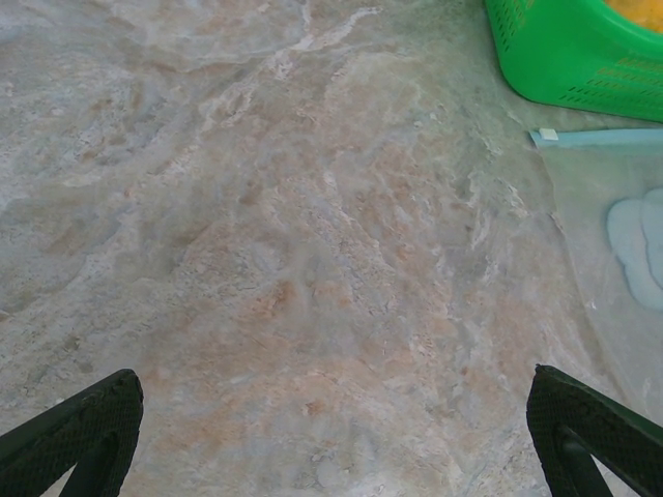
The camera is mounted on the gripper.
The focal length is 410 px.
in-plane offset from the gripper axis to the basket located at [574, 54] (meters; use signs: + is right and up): +0.160, +0.066
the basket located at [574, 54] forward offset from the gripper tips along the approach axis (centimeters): 22.8
